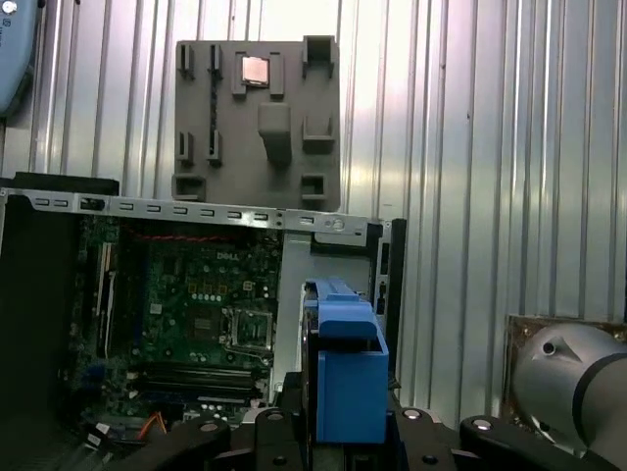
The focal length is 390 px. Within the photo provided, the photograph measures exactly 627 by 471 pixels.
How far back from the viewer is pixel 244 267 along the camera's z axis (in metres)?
0.472

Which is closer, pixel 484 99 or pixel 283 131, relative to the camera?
pixel 283 131

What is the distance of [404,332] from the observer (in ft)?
1.635

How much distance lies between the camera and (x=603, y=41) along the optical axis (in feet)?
1.711

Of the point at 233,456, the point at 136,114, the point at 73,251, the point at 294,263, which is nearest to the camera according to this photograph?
the point at 233,456

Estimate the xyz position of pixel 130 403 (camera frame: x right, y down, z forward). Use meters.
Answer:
(-0.215, 0.195, 0.459)

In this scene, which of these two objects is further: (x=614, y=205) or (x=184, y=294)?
(x=614, y=205)

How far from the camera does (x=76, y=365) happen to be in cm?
45.9

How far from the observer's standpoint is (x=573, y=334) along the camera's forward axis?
461 millimetres

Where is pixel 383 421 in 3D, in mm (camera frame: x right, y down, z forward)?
(21, 52, 112)

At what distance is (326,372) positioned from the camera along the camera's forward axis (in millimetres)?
112

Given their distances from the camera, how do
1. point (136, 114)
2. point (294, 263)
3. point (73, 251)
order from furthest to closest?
point (136, 114)
point (73, 251)
point (294, 263)

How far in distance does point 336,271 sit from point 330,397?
225 mm

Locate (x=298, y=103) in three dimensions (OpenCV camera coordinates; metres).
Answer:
(-0.016, -0.173, 0.493)

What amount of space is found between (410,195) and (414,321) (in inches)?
6.36

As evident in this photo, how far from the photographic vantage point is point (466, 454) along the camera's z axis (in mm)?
105

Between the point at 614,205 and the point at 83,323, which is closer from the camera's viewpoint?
the point at 83,323

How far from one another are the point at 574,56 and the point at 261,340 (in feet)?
1.833

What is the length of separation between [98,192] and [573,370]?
516 mm

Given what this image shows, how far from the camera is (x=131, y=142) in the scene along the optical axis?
1.619 ft

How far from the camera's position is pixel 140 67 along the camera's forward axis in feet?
1.630

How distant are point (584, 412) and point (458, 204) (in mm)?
264

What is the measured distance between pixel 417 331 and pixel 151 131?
0.426 metres
